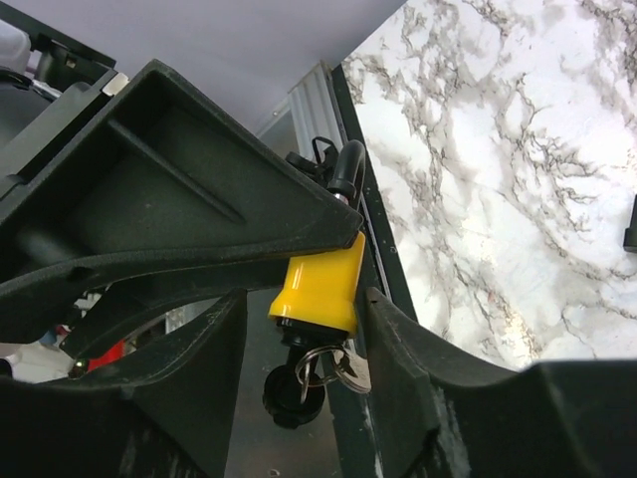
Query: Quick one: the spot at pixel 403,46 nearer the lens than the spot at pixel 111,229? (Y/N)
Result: N.
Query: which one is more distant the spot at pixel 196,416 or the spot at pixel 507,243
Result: The spot at pixel 507,243.
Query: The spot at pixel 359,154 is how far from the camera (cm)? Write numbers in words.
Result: Fifteen centimetres.
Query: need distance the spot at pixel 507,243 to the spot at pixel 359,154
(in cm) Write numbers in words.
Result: Thirty-two centimetres.
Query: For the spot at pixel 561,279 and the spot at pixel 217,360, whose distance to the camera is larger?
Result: The spot at pixel 561,279.
